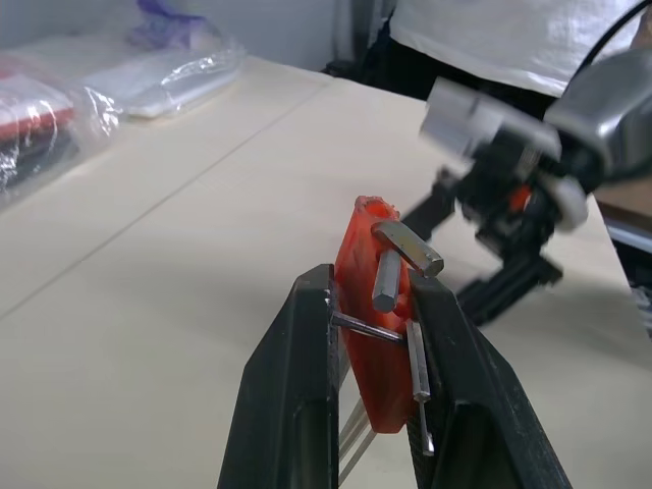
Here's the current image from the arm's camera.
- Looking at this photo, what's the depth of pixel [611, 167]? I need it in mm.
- 201 mm
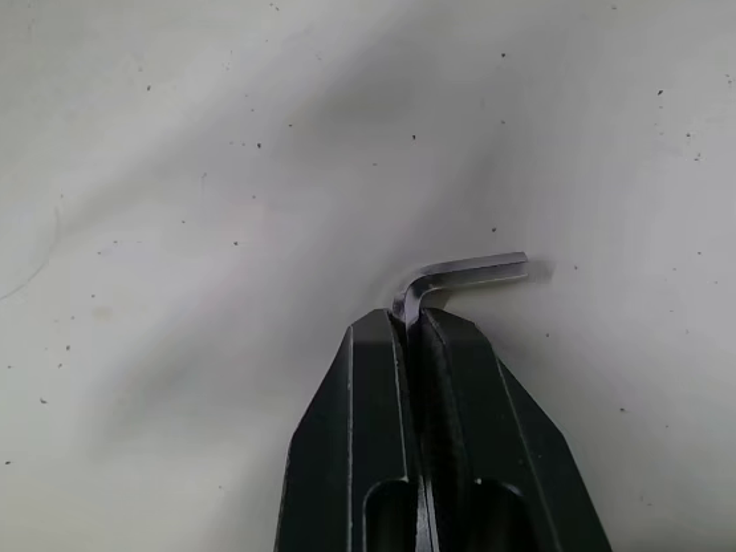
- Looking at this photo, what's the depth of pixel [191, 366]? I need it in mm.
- 102 mm
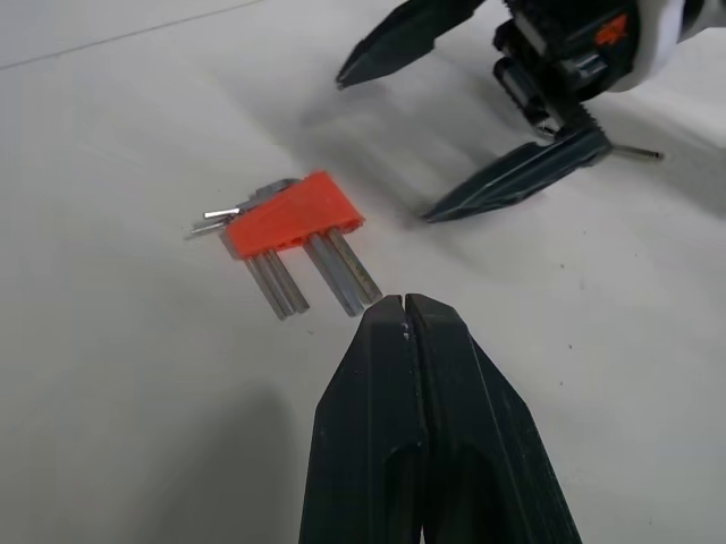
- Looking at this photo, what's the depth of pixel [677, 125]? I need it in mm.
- 270 mm
